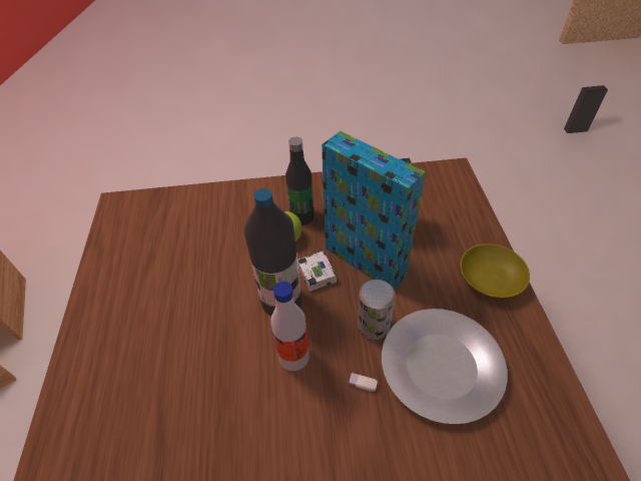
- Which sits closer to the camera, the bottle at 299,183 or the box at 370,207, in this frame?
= box
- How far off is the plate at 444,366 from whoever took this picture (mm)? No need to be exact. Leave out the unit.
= 861
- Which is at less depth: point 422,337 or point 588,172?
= point 422,337
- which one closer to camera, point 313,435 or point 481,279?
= point 313,435
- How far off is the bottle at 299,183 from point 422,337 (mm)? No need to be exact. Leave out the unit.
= 420
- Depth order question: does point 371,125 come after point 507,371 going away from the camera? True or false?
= true
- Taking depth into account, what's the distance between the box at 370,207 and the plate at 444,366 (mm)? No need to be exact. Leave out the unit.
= 332
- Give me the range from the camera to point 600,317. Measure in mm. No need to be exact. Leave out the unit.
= 1666
